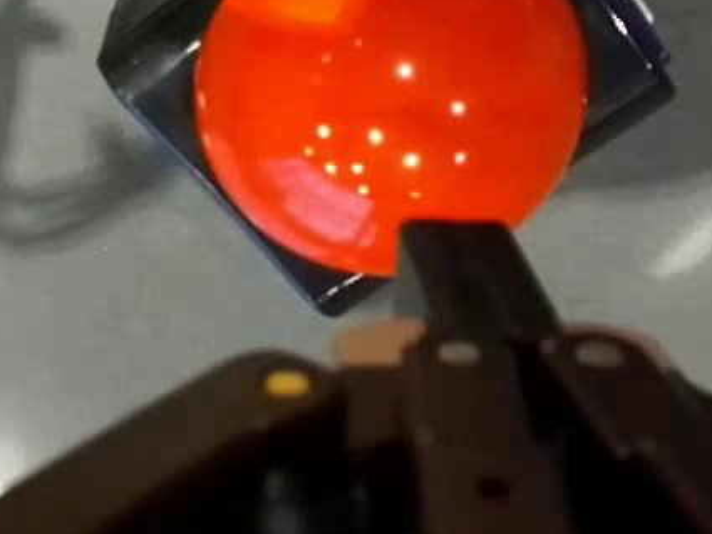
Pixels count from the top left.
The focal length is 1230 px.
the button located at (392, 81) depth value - 0.265 m.
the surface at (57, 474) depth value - 0.105 m.
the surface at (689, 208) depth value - 0.401 m.
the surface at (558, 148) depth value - 0.276 m.
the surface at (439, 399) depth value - 0.119 m.
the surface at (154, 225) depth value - 0.394 m.
